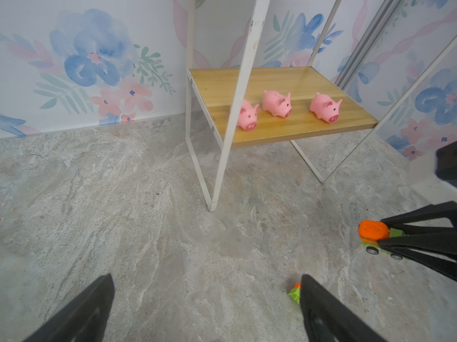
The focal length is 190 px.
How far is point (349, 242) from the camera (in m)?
0.369
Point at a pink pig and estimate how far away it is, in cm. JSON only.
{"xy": [324, 106], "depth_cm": 29.6}
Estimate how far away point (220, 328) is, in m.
0.268
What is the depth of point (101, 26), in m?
0.375
